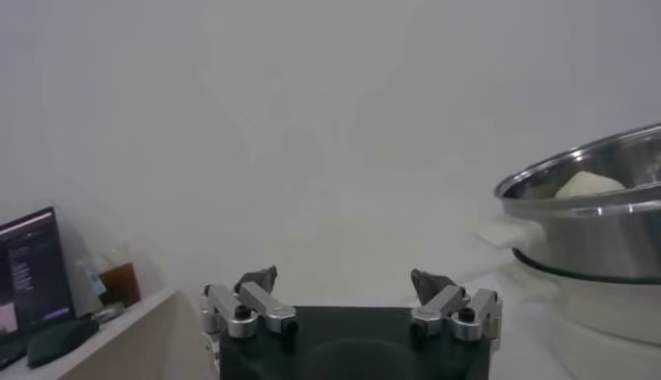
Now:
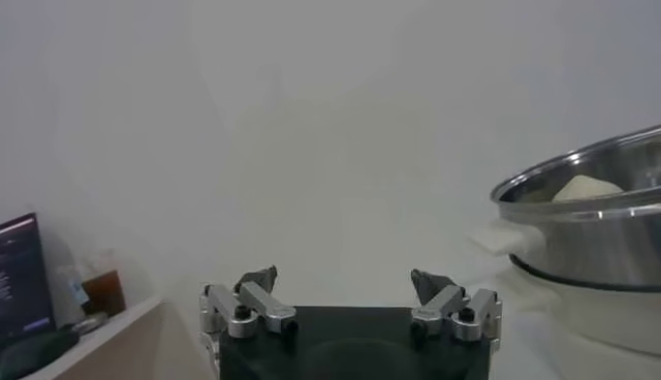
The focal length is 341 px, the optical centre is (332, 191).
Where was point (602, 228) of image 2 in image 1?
[601, 224]
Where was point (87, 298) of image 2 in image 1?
[104, 289]
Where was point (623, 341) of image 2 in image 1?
[619, 330]
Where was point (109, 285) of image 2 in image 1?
[125, 277]
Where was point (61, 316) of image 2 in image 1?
[80, 306]
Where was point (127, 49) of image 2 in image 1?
[139, 47]
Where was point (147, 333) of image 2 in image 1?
[160, 322]
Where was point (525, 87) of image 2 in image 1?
[530, 83]
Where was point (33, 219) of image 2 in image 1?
[51, 213]
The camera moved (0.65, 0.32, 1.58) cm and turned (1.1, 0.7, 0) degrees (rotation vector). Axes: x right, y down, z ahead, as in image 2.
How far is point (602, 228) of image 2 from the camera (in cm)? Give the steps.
Same point in image 1: (601, 224)
Lens distortion: small
With the camera's turn undone = (601, 224) rotated by (-1.1, -0.7, 0) degrees = (595, 230)
Shift in x = 595 - 602 = -7 px, too small to triangulate
Depth by eye ~ 25.4 cm
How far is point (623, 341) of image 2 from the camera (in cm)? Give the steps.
Same point in image 1: (619, 330)
Lens distortion: small
With the camera's turn undone = (619, 330) rotated by (-1.1, -0.7, 0) degrees = (614, 336)
Shift in x = 614 - 623 = -9 px, too small to triangulate
Depth by eye ~ 27.3 cm
